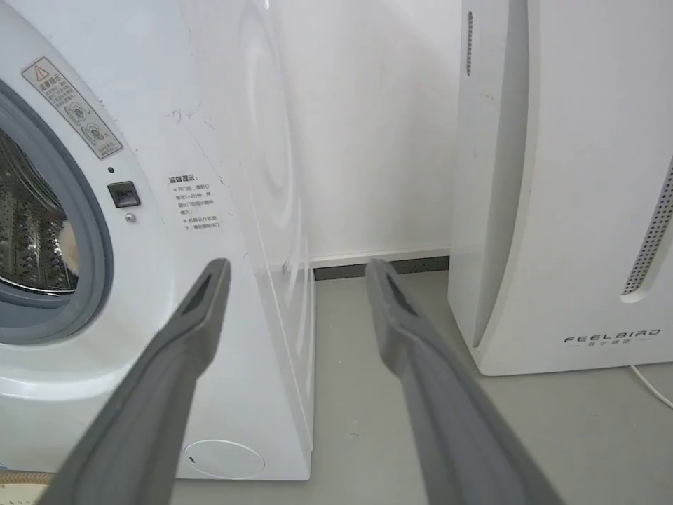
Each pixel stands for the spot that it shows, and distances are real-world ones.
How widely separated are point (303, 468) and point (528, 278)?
1.347 feet

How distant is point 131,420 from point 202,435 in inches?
17.77

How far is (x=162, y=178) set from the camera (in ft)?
0.815

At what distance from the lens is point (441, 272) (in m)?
0.921

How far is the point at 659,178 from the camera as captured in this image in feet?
1.390

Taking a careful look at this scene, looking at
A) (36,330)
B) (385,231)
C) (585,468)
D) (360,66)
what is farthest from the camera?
(385,231)

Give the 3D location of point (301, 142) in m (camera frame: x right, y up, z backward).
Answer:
(-0.077, 0.244, -0.756)

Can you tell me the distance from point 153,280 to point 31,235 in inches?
19.06

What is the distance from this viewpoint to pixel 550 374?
2.125 feet

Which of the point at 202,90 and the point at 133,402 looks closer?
the point at 133,402

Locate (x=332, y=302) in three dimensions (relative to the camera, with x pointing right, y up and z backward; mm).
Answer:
(-11, -126, -876)

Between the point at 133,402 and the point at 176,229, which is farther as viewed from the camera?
the point at 176,229

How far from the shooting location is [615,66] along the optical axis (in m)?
0.363

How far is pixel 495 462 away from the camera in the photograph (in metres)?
0.063

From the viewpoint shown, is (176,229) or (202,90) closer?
(202,90)

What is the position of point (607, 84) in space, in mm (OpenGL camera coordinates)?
(274, 170, -372)

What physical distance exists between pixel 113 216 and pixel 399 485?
524 millimetres

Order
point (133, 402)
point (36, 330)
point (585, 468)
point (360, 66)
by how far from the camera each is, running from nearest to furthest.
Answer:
point (133, 402)
point (36, 330)
point (585, 468)
point (360, 66)

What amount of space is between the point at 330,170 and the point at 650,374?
68.9cm

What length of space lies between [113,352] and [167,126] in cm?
29.3

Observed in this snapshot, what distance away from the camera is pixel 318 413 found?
620 mm

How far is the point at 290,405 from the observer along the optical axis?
1.338 ft

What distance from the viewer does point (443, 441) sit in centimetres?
6.8
